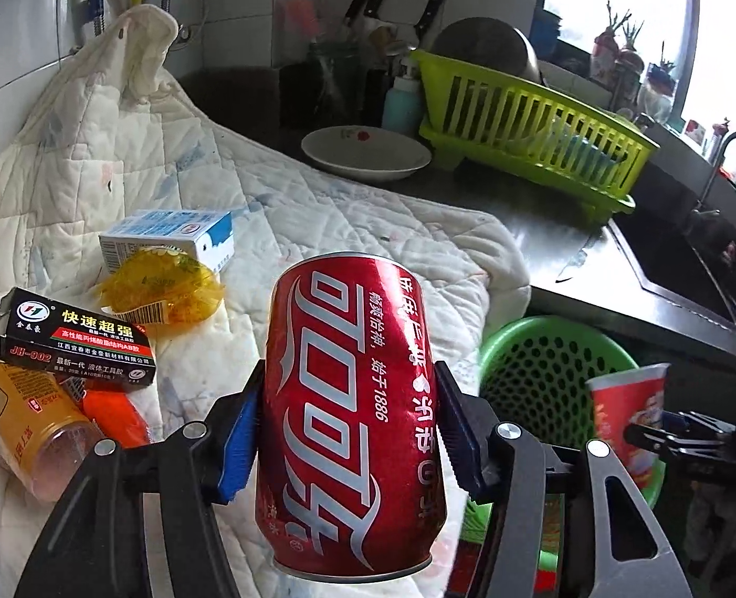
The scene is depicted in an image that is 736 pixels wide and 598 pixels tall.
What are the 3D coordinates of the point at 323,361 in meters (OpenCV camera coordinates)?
(-0.013, 0.018, 0.093)

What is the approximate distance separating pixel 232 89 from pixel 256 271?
46.7 centimetres

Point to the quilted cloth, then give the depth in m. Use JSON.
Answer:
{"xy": [297, 219], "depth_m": 0.315}

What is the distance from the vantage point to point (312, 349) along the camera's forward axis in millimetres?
95

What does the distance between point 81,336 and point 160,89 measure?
0.332 metres

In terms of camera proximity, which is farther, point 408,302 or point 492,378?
point 492,378

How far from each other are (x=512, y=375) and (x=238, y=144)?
45.5 centimetres

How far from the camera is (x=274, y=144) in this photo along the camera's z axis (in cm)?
46.8

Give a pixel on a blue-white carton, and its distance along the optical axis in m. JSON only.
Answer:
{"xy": [170, 233], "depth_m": 0.207}

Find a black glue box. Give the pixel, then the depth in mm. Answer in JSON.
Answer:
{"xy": [77, 344], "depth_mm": 131}

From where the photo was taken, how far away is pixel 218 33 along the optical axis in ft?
1.353

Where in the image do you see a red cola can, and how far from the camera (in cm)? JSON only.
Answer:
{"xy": [351, 413], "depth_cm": 8.6}

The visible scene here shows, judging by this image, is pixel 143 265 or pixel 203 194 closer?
pixel 143 265

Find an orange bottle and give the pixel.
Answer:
(34, 419)

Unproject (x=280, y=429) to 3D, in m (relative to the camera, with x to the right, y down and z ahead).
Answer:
(-0.025, 0.038, 0.086)

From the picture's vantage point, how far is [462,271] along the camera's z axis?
0.285 metres

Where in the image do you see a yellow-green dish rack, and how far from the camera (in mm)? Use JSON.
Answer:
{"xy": [529, 129], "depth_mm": 379}

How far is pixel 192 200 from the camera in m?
0.311

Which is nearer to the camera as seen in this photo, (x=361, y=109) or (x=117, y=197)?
(x=117, y=197)

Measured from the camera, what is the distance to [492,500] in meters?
0.065

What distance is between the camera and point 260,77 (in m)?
0.464

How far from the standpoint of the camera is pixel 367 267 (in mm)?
109

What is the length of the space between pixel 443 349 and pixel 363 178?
0.244 m
